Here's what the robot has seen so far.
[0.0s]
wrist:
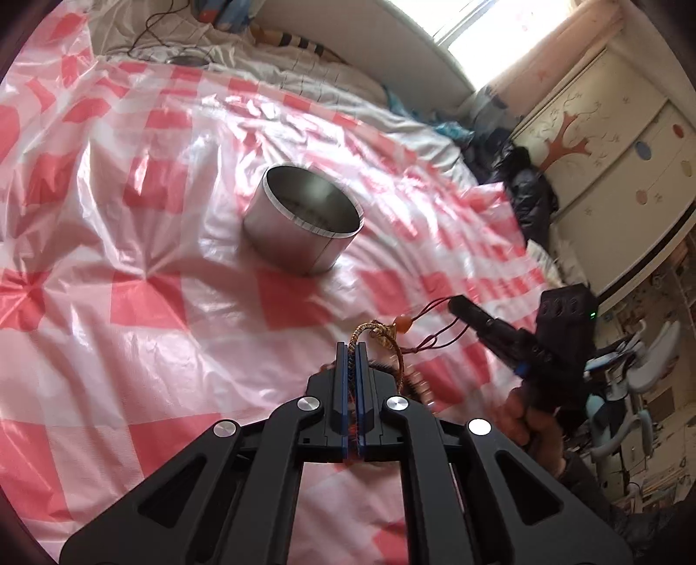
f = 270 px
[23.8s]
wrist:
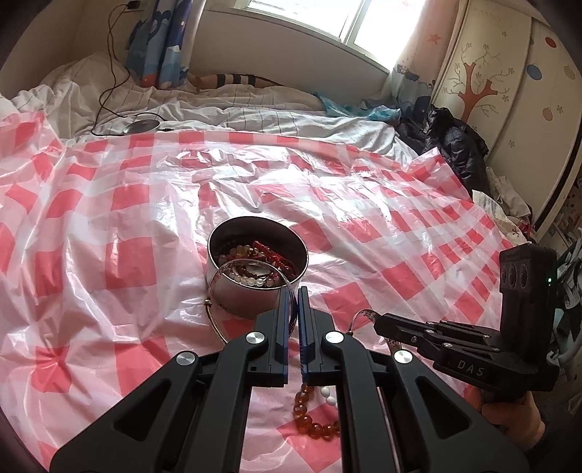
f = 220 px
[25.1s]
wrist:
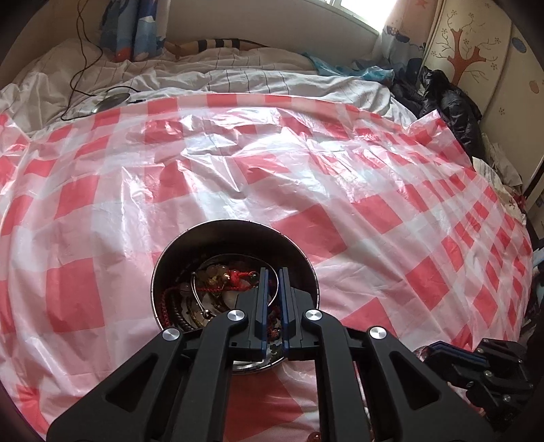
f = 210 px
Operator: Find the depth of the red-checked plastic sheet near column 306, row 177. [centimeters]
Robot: 25 centimeters
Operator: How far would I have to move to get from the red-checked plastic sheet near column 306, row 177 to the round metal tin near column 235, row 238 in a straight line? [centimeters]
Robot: 14 centimeters
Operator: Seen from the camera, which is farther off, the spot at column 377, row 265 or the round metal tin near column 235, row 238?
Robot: The spot at column 377, row 265
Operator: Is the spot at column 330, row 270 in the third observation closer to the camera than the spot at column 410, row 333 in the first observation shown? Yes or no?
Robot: Yes
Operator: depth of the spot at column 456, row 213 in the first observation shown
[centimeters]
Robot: 62 centimeters
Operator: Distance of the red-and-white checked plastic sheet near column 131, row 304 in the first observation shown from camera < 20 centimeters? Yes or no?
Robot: Yes
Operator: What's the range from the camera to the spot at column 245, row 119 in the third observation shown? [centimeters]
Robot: 32 centimeters
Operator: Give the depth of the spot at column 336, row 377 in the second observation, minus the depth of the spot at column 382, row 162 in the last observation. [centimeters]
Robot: -28 centimeters
